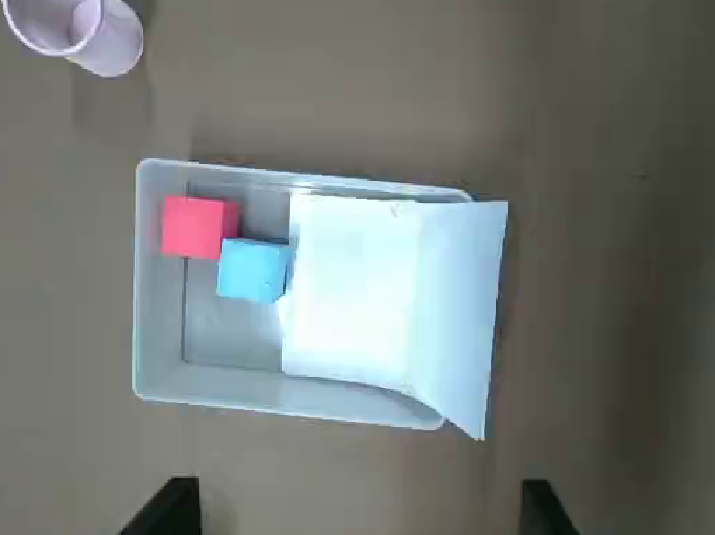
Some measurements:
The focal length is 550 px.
Find how much the blue block at x=251, y=265 is above or below the end effector axis, per the wrist camera.
0.046 m up.
What distance along the pointing axis separates the jaws from the blue block at x=251, y=265?
Approx. 0.421 m.
can u tell if the blue block at x=251, y=265 is left or right of gripper
Left.
